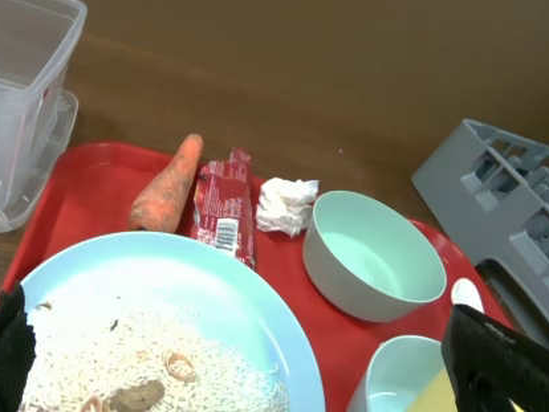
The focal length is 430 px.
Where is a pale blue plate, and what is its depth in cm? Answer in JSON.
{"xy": [174, 266], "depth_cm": 29.6}
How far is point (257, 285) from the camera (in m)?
0.299
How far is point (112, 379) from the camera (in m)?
0.224
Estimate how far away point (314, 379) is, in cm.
26.2
